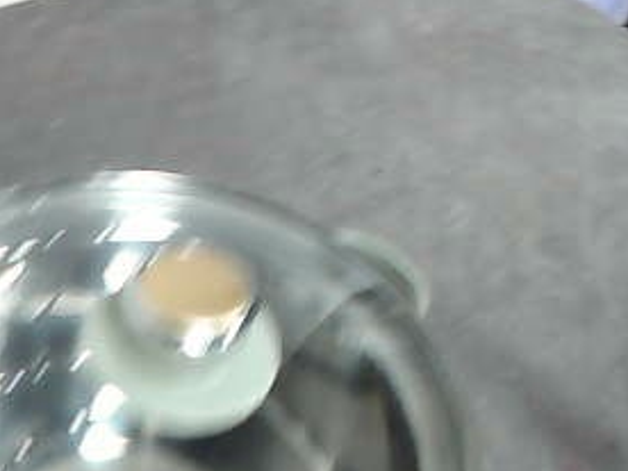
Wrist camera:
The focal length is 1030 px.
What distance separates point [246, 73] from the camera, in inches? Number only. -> 31.8
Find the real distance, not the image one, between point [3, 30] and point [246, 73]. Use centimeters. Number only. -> 18.5
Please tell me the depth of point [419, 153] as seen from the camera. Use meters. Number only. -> 0.778
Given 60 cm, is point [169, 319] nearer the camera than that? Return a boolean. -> True
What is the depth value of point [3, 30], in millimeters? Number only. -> 775
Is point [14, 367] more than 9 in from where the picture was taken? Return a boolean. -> True
